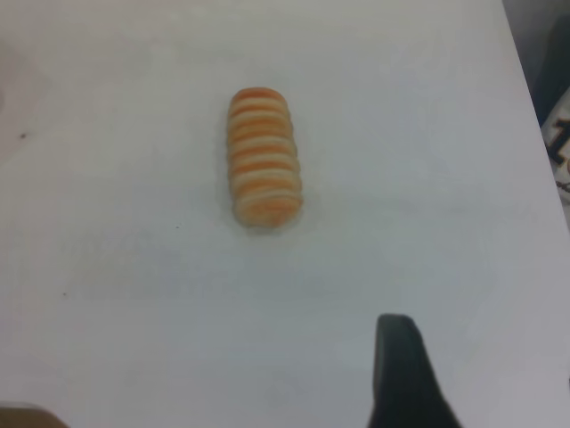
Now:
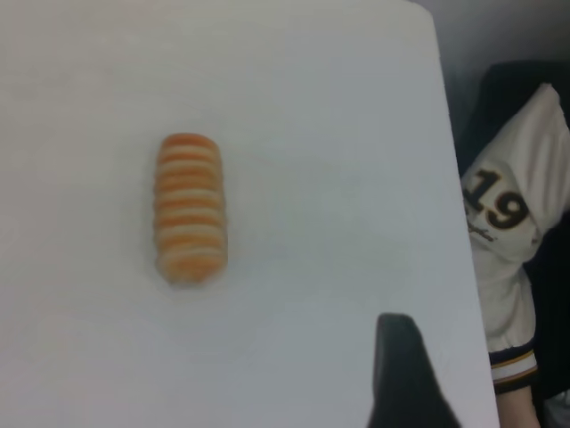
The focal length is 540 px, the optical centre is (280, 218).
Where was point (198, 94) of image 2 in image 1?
[263, 57]
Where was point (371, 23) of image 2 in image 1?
out of view
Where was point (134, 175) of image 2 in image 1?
[207, 132]
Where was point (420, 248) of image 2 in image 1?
[500, 191]
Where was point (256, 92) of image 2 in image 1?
[320, 51]
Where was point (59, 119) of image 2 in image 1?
[134, 85]
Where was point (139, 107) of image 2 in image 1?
[207, 71]
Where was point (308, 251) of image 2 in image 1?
[382, 198]
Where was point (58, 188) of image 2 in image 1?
[136, 147]
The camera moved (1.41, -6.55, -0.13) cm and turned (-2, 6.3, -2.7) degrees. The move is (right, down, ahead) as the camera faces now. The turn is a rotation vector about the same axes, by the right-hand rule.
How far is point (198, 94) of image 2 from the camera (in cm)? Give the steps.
Same point in image 1: (263, 57)
Lens distortion: small
Corrected for the turn = (263, 57) rotated by (2, -6.3, 2.7) degrees = (211, 33)
Disparity in y = 33 - 94 = -61 px
Pixels from centre = 33 - 218 = -185 px
Depth = (focal length × move down - pixels from centre × move ahead) / disparity = (540 × (-6.55) - (-185) × (-0.13)) / (-61) = (-3537 - 24.05) / (-61) = -3561.05 / (-61) = 58.4 cm
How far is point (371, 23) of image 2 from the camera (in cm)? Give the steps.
Same point in image 1: out of view, so can't triangulate
Depth by eye ≈ 68.1 cm
